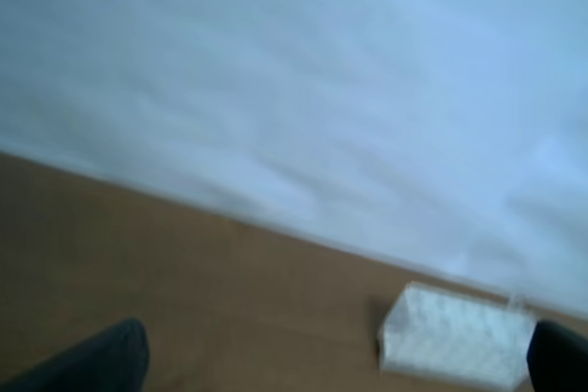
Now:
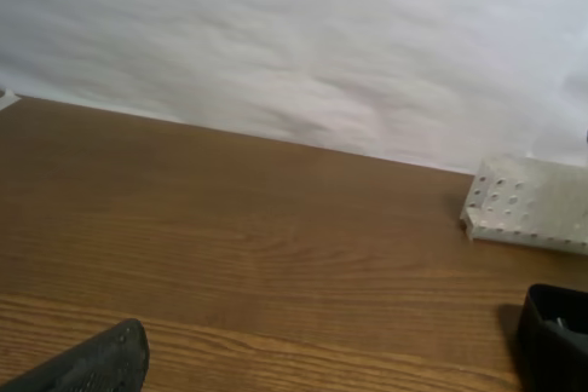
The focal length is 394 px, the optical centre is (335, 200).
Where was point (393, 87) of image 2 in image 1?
[333, 179]
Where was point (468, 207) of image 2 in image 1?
[386, 331]
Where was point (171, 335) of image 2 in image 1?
out of view
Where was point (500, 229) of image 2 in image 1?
[411, 365]
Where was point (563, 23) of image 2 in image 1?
[509, 148]
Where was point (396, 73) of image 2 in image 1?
[337, 166]
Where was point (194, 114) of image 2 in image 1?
[115, 172]
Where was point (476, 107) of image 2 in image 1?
[414, 208]
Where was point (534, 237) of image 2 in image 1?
[442, 375]
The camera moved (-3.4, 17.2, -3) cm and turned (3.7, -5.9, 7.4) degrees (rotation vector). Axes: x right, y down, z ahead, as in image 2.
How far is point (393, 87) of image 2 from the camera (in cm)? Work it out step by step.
Match in image 1: (333, 179)
Lens distortion: small
Corrected for the turn = (333, 179) rotated by (-3.7, 5.9, -7.4) degrees = (373, 202)
Parallax in y = 202 − 87 = 115 px
Pixels from centre = 202 − 200 = 2 px
Depth = (focal length × move down − pixels from centre × move ahead) ÷ parallax = (394 × 17.2 − 2 × (-3)) ÷ 115 = (6776.8 − (-6)) ÷ 115 = 6782.8 ÷ 115 = 59.0 cm
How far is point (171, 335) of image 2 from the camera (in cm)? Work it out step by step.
Match in image 1: out of view, so can't triangulate
Estimated depth ≈ 29.5 cm
